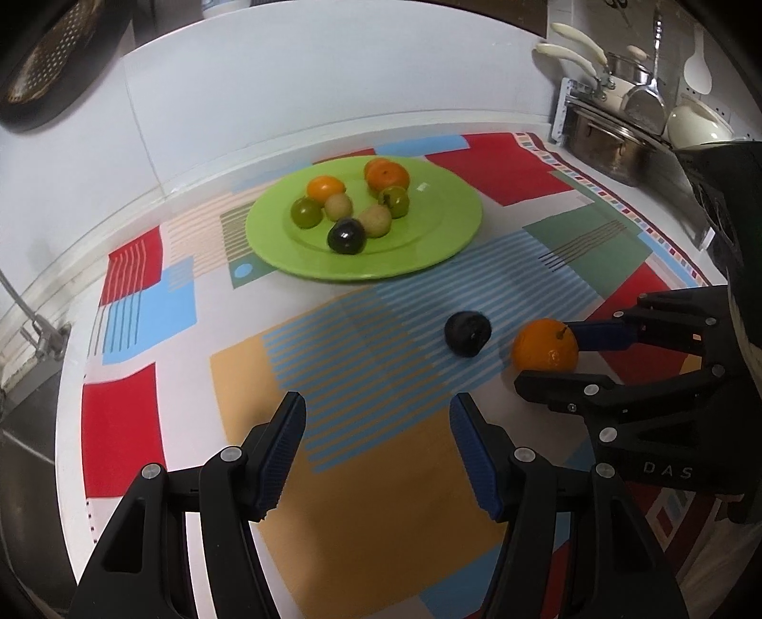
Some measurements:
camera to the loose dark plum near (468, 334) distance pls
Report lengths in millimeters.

156 millimeters.

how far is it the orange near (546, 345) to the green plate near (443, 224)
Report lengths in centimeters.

14.4 centimeters.

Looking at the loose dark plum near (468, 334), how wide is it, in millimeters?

26 millimeters.

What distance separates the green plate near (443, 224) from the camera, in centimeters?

23.5 centimeters.

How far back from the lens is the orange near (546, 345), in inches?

5.2 inches.

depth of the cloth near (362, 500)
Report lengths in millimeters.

124 millimeters.

